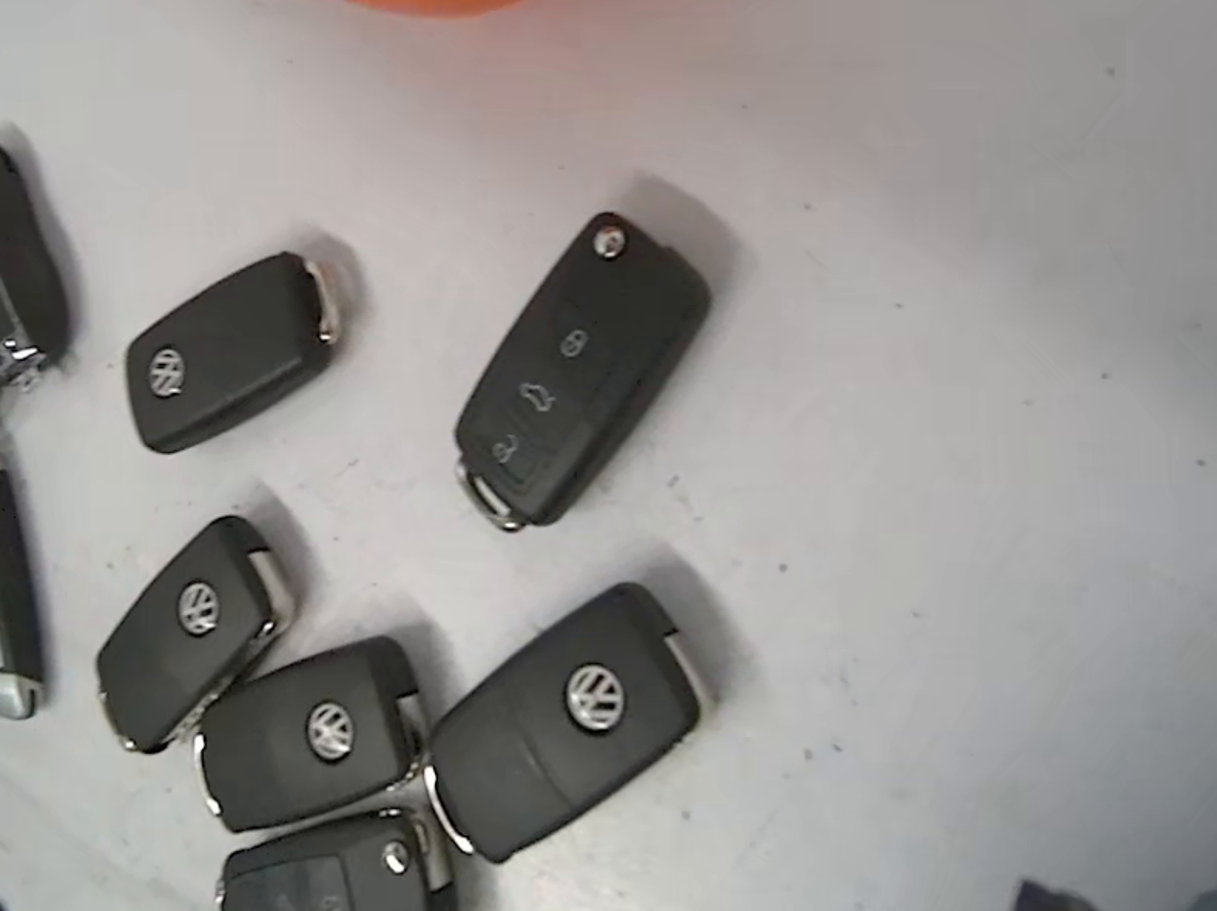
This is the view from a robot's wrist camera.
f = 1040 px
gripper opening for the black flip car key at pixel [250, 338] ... 35mm.
